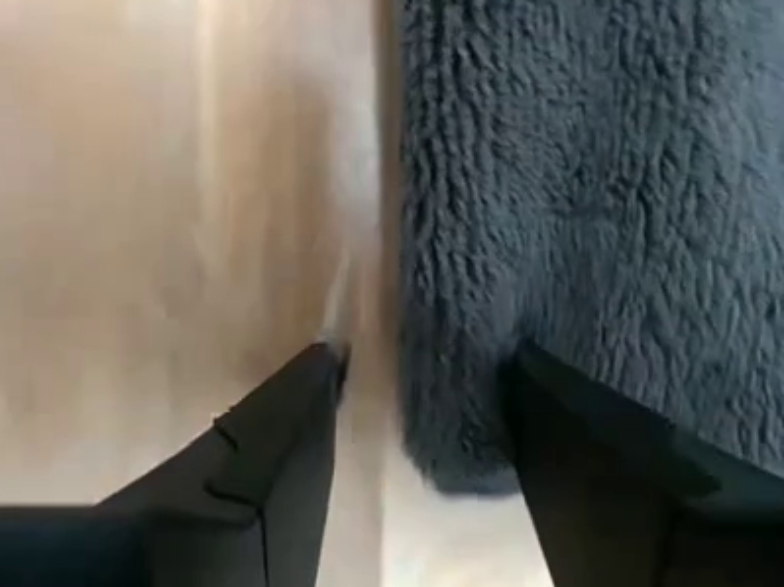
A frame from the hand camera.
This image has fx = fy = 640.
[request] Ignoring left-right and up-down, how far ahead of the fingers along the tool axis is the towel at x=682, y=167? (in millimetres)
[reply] About 11 mm.
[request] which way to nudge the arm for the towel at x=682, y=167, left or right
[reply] Right.
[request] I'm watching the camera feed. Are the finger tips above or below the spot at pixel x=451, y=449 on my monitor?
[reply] Above.
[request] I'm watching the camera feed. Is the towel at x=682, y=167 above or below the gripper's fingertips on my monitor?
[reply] Above.
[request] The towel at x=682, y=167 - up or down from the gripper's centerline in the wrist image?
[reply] Up.
